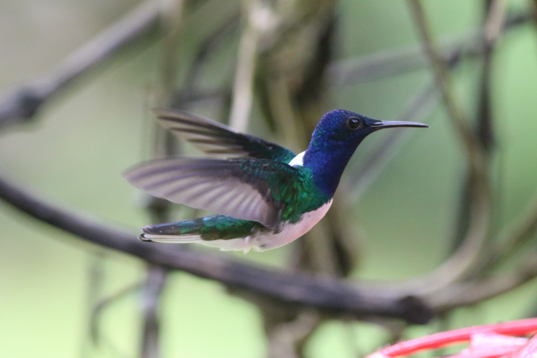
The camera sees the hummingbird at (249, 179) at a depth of 0.32 m.
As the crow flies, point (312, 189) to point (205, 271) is 0.11 m.
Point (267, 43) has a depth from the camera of 0.45 m.
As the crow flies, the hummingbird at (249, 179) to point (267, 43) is 0.14 m.
